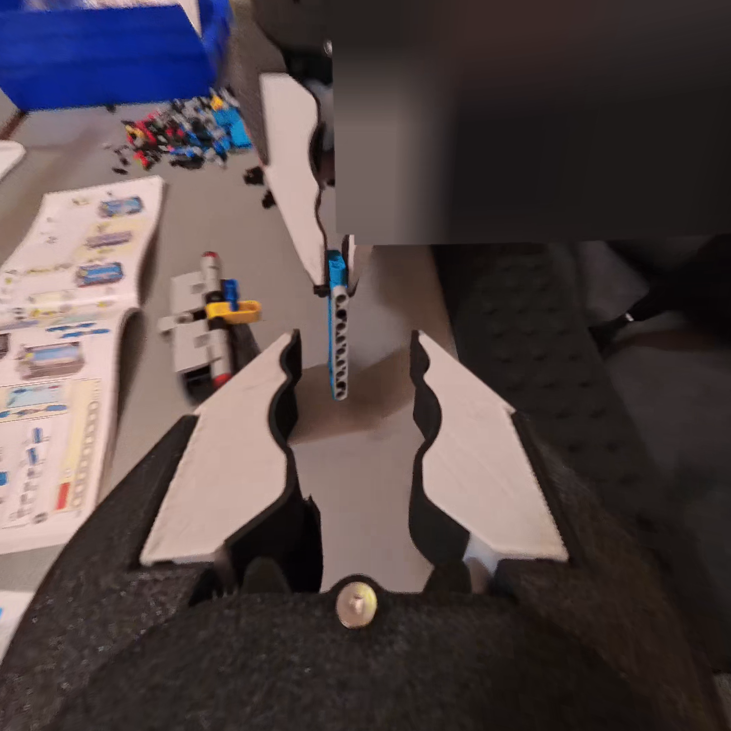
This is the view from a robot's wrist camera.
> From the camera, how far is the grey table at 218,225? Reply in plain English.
It's 37.0 cm away.
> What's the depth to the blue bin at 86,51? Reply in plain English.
Maybe 44.6 cm.
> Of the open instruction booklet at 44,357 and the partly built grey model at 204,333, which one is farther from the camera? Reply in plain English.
That's the open instruction booklet.
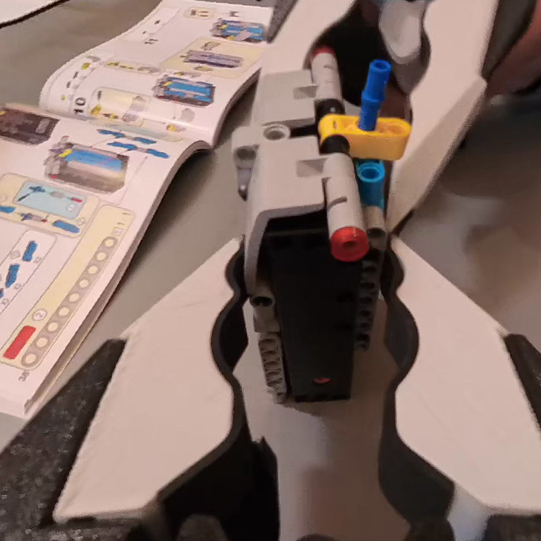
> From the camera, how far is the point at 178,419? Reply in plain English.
It's 7.6 cm away.
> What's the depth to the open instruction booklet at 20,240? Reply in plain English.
Maybe 24.4 cm.
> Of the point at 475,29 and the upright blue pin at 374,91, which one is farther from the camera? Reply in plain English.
That's the point at 475,29.
